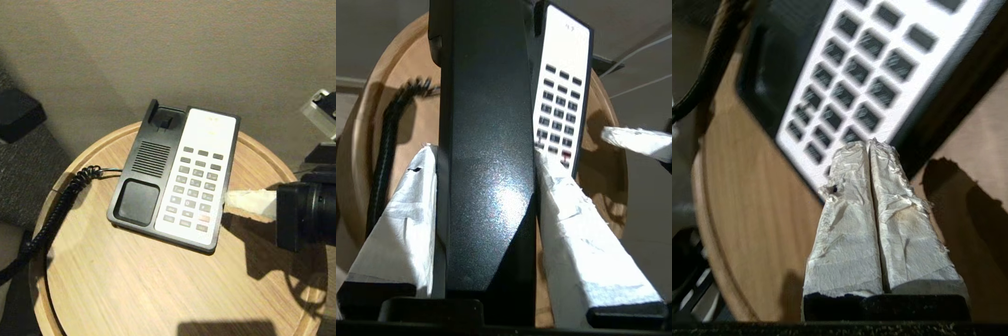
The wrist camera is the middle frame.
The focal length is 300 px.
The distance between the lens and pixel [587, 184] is 18.5 inches.
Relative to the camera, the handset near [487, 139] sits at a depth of 4.0 inches.
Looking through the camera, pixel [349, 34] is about 20.9 inches away.
